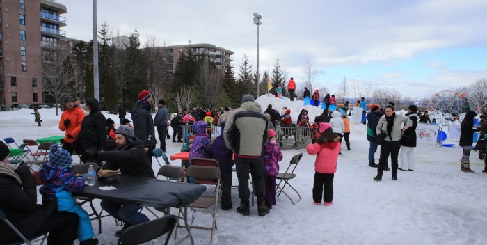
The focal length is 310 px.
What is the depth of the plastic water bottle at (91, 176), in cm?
354.7
